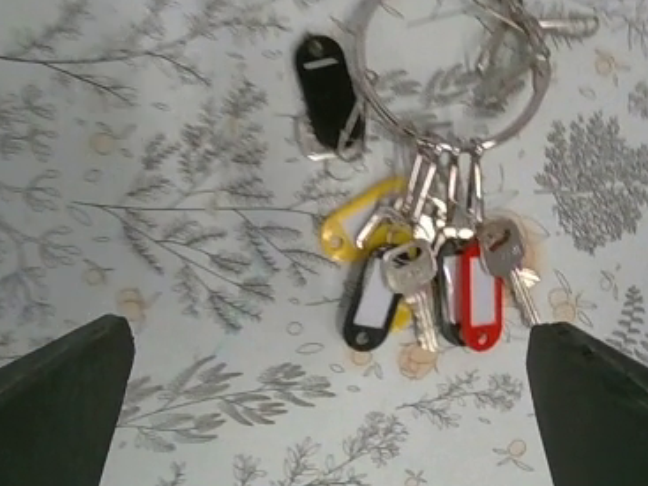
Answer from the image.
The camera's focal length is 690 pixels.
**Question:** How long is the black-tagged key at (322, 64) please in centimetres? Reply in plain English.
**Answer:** It measures roughly 5.0 centimetres.

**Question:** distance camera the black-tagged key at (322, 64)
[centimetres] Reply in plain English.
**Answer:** 28.7 centimetres, roughly.

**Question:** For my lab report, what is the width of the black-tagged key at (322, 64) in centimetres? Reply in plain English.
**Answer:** Something like 2.2 centimetres.

